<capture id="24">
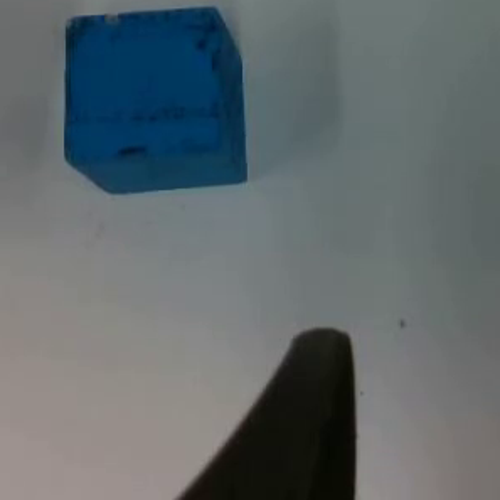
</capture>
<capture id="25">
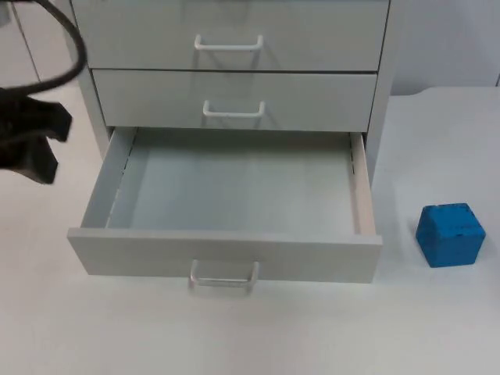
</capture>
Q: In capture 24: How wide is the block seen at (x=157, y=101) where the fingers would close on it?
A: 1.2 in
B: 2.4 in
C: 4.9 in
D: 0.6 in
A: B: 2.4 in
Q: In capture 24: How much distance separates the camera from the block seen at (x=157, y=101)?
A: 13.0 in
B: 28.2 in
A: A: 13.0 in
